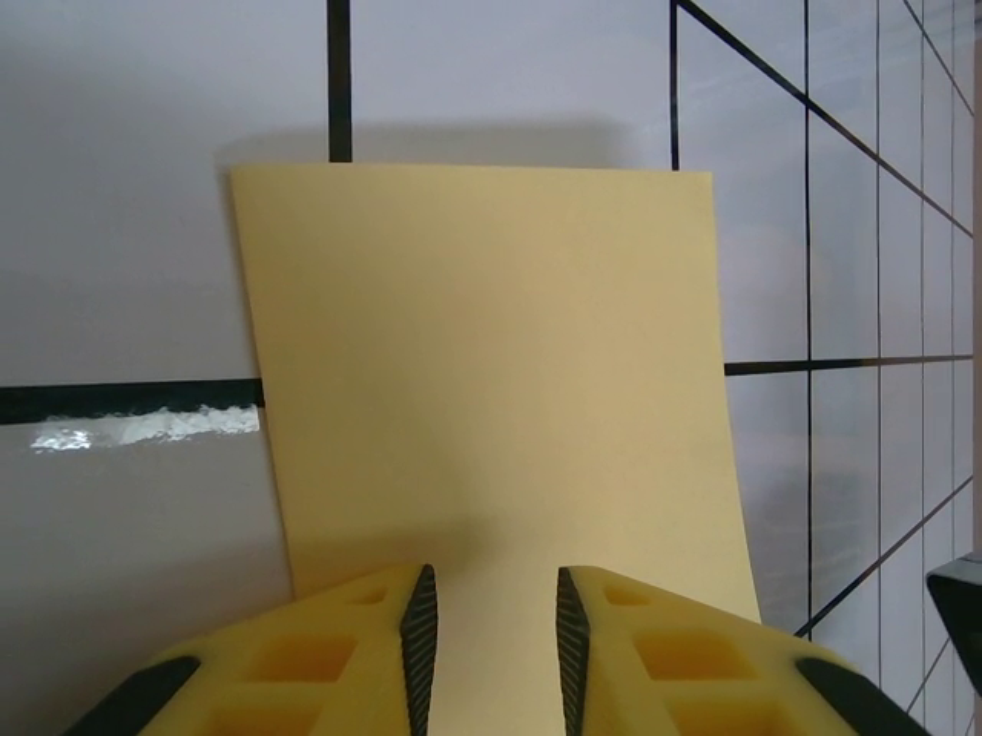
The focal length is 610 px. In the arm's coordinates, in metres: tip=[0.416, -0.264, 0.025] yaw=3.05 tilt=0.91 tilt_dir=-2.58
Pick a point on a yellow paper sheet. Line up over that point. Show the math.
Yellow paper sheet: pixel (488, 341)
Going straight down, the gripper lands at: (458, 579)
Offset right in the image ≈ 0.004 m
Offset up in the image ≈ 0.040 m
Image right, in the arm's axes = (cos(yaw), sin(yaw)) = (cos(3.05), sin(3.05)) = (-0.996, 0.091)
Image up, in the arm's axes = (-sin(yaw), cos(yaw)) = (-0.091, -0.996)
Move = offset right × image right + offset up × image up = 0.004 × (-0.996, 0.091) + 0.040 × (-0.091, -0.996) = (-0.008, -0.039) m
New position = tip + move = (0.416, -0.264) + (-0.008, -0.039) = (0.408, -0.303) m
Distance to move = √((-0.008)² + (-0.039)²) = 0.040 m
Already lined up (within 0.02 m)? 0.040 ≥ 0.02, so no
